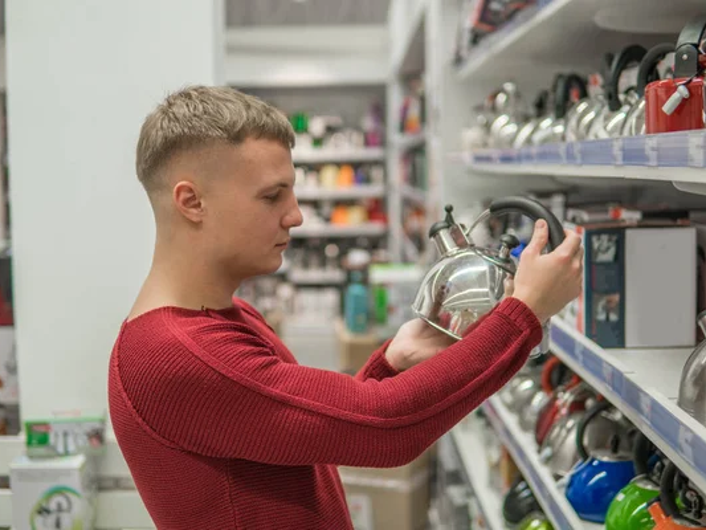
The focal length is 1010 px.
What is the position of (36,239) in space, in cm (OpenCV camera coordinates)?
(-82, -7, 260)

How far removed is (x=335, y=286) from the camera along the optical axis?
9.91 meters

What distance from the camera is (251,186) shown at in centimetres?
151

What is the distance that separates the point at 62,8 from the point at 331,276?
22.7ft

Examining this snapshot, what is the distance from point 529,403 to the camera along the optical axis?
2.84 meters

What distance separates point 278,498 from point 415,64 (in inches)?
254

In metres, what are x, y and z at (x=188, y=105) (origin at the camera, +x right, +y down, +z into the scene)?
(-0.25, -0.24, 1.54)

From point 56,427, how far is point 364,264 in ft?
19.1

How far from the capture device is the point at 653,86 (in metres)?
1.56

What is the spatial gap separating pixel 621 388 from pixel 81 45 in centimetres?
164

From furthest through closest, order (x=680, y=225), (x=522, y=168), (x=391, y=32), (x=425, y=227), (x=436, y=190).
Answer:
(x=391, y=32) > (x=425, y=227) > (x=436, y=190) > (x=522, y=168) > (x=680, y=225)

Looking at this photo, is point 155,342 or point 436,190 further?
point 436,190

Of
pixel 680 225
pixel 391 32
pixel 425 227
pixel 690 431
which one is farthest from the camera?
pixel 391 32

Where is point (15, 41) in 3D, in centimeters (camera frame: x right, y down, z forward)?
(-86, -57, 256)

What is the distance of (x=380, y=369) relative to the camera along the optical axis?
68.0 inches

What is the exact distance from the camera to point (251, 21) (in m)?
9.31

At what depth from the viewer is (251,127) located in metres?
1.51

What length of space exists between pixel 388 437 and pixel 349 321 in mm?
4911

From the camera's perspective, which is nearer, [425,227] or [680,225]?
[680,225]

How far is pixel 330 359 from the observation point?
826 centimetres

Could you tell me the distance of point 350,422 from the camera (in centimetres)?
138

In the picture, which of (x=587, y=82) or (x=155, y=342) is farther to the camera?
(x=587, y=82)

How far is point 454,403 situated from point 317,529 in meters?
0.34
